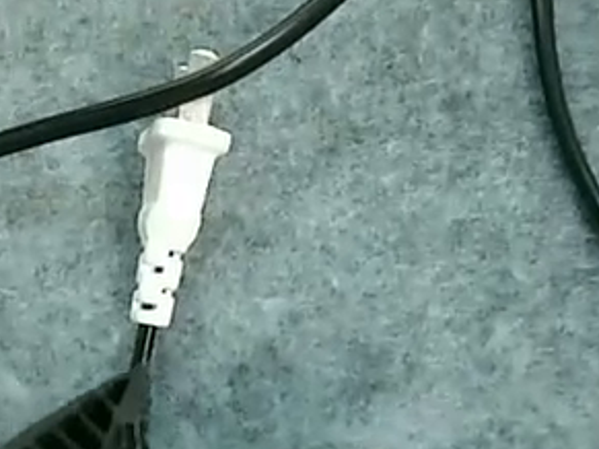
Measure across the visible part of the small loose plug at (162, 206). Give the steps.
Real size: about 4.0 cm
Opposite edges: (131, 299), (198, 102)
Size in the image = sqrt((198 - 131)^2 + (299 - 102)^2) = 208 px
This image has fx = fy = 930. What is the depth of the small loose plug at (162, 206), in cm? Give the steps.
Depth = focal length * real size / size in the image = 930 * 4.0 / 208 = 17.9 cm
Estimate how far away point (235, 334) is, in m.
0.181
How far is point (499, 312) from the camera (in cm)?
17.5
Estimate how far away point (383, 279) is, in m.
0.179
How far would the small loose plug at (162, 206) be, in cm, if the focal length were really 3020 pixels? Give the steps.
Depth = focal length * real size / size in the image = 3020 * 4.0 / 208 = 58.1 cm
